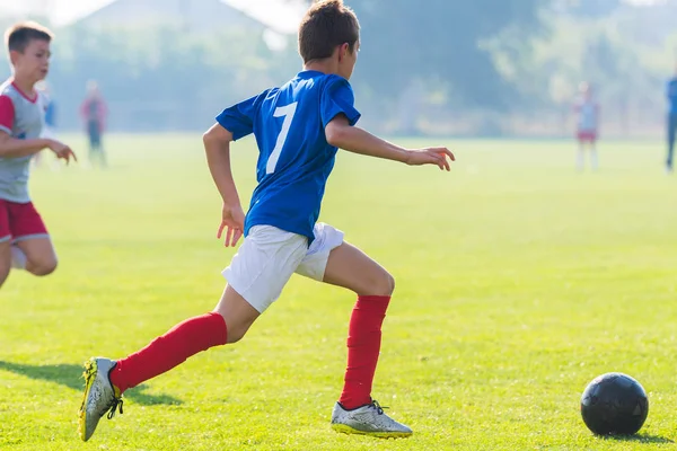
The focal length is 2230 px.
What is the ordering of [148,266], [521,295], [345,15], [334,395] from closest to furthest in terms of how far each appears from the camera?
[345,15], [334,395], [521,295], [148,266]

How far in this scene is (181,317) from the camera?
1758 centimetres

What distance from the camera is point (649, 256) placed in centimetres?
2414

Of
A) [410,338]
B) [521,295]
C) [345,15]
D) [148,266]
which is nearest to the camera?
[345,15]

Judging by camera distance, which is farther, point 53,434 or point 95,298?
point 95,298

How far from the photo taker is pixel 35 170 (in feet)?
229

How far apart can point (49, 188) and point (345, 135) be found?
1692 inches

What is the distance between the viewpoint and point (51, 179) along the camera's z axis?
59.7m

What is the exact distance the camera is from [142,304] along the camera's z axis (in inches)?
741

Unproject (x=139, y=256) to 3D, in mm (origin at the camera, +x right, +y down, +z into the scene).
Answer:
(-2305, 359, 25859)

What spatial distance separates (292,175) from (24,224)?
5.47 metres

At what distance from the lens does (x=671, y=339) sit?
15.2 meters

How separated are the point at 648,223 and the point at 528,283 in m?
10.9

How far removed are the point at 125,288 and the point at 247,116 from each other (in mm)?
10511

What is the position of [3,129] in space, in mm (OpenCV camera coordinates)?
(-2143, -618, 14312)

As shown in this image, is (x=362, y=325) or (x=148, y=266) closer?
(x=362, y=325)

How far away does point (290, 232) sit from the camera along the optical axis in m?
9.95

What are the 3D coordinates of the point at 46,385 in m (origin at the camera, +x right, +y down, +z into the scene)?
(-1.68, 0.92, 12.85)

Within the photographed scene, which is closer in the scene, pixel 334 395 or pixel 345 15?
pixel 345 15

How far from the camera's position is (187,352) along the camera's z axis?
977 cm

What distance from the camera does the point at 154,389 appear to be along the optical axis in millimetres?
12703

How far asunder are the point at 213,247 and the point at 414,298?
8.50m

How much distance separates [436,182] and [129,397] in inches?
1671
